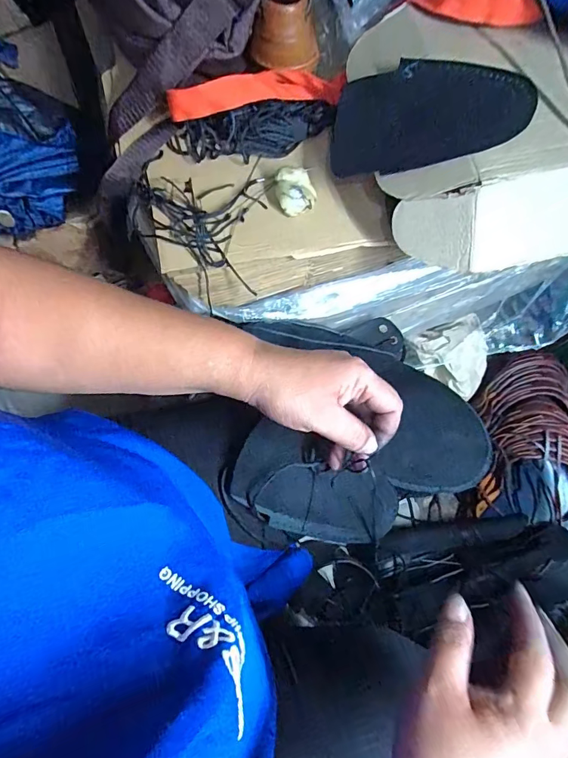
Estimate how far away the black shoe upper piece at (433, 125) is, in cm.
34.0
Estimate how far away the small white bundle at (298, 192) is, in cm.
38.1
